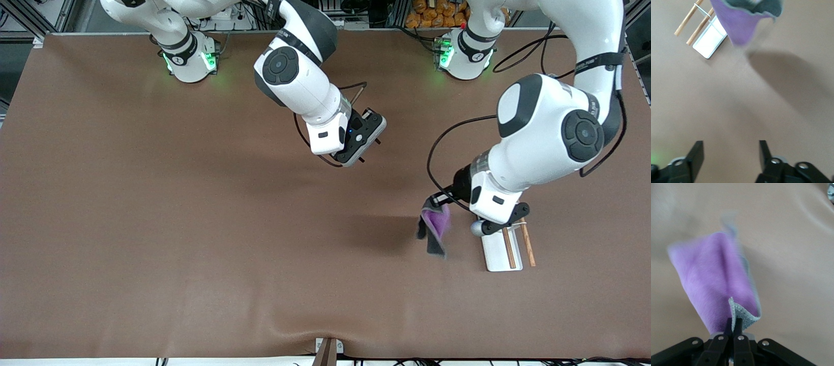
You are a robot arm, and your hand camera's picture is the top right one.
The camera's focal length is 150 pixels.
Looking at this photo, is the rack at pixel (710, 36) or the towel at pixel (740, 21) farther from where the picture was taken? the rack
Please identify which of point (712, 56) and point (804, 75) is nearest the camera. point (804, 75)
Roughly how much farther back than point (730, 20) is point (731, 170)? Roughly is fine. 13 cm
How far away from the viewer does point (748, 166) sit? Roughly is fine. 43 cm
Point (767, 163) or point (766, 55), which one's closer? point (767, 163)
